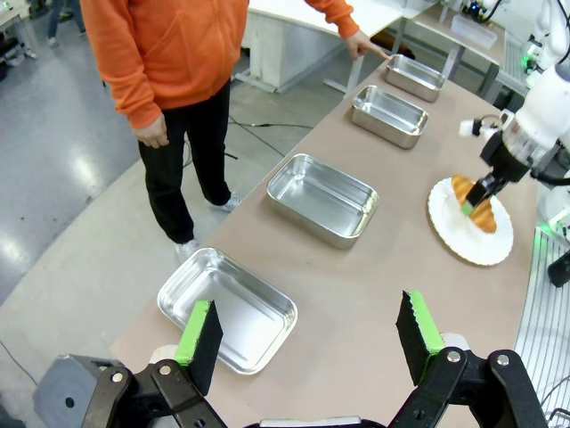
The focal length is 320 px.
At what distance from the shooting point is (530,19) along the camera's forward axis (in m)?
1.693

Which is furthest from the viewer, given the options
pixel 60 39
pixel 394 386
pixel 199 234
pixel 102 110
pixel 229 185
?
pixel 60 39

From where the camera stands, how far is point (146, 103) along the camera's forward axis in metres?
0.627

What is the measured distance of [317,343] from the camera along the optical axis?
1.535 ft

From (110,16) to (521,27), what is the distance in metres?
2.903

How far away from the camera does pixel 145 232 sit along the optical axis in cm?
155.9

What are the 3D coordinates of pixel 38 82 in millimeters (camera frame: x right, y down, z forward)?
(-2408, -1333, 2292)

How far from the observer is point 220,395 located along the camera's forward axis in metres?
0.412

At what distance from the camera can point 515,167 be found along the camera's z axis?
44.0 centimetres

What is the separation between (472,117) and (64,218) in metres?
1.993

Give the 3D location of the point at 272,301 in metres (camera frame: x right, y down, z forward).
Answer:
(-0.019, 0.124, 0.471)

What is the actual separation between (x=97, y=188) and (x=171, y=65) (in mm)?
1334

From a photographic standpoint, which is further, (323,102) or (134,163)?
(323,102)

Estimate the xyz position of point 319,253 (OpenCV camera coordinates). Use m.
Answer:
(0.060, 0.060, 0.554)

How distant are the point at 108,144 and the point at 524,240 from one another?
2.207 metres

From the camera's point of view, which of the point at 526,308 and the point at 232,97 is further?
the point at 232,97

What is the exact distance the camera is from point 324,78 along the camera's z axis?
2409mm

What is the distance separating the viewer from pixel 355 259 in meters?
0.553

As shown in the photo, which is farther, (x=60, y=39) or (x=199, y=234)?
(x=60, y=39)

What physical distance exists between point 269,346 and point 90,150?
198.0cm

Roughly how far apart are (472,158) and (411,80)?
0.287 meters

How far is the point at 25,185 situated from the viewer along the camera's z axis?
1639mm

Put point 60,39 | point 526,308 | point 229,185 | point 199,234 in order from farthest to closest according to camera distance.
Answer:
1. point 60,39
2. point 229,185
3. point 199,234
4. point 526,308
